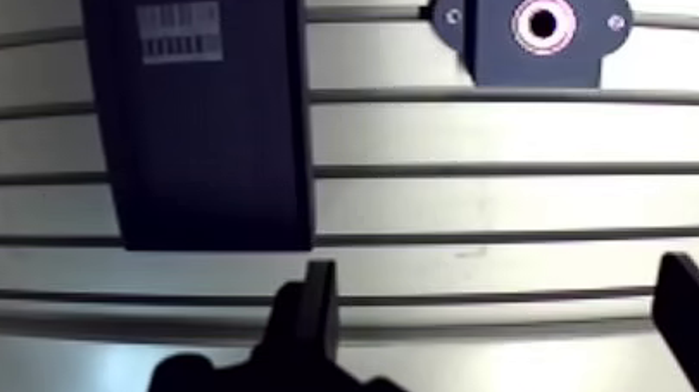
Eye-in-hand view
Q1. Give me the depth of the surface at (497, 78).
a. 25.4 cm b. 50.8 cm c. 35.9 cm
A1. c. 35.9 cm

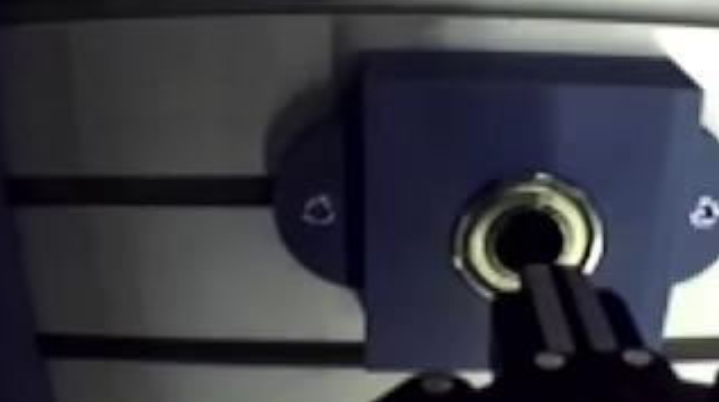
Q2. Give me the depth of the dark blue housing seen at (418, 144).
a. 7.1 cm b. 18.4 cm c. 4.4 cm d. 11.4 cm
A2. b. 18.4 cm

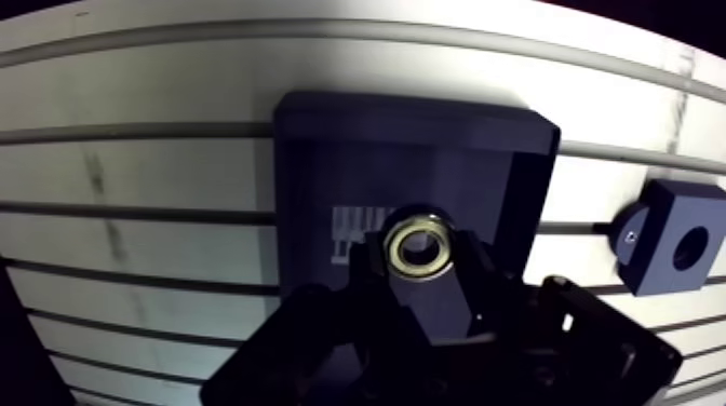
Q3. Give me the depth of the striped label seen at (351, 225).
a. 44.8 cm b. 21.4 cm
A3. b. 21.4 cm

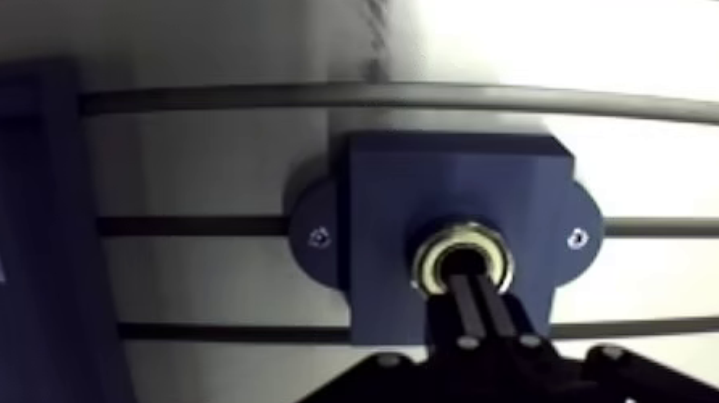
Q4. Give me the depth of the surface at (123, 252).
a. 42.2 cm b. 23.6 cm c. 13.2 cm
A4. b. 23.6 cm

